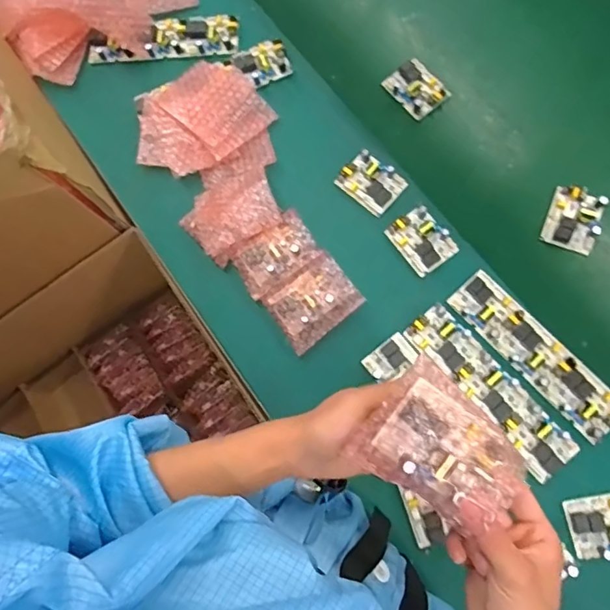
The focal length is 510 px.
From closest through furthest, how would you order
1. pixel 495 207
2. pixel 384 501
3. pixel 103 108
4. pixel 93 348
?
pixel 384 501 < pixel 495 207 < pixel 103 108 < pixel 93 348

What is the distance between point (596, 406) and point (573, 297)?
14.5 cm

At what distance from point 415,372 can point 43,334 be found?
0.696 metres

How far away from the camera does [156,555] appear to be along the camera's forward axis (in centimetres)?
28.6

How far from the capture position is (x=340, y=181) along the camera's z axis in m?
0.725

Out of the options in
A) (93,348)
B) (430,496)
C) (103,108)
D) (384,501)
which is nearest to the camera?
(430,496)

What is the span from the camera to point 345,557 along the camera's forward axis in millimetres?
425

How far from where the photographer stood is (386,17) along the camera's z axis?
0.805 m

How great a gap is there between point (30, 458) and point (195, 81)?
582 millimetres

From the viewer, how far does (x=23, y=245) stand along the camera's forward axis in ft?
2.224

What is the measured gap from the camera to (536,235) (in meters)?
0.699

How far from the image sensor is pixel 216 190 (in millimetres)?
729

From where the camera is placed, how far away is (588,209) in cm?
68.6

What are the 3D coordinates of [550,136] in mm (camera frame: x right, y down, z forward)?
(347, -238, 729)

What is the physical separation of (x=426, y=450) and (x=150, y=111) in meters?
0.634

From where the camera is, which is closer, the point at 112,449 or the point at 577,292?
the point at 112,449

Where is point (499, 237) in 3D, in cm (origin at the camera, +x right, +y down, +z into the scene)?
(26.7, -9.3, 70.7)

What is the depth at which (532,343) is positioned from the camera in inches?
25.29

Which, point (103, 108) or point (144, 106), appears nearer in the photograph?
point (144, 106)

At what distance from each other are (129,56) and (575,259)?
2.421 ft

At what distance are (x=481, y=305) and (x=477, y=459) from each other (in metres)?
0.333

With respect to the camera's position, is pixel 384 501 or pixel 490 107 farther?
pixel 490 107

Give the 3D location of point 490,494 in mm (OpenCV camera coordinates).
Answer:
(128, 131, 356)
